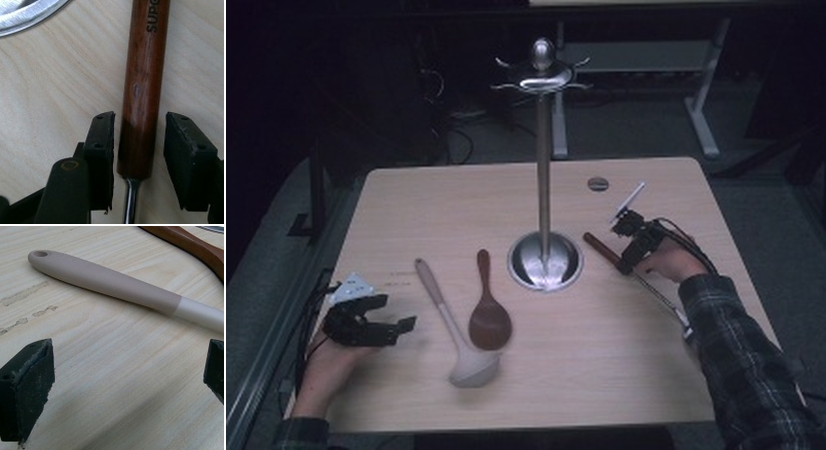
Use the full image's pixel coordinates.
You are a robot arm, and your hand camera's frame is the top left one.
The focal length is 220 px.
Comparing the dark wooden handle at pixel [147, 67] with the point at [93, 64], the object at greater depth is the point at [93, 64].
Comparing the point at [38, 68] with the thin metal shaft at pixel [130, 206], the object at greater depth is the point at [38, 68].
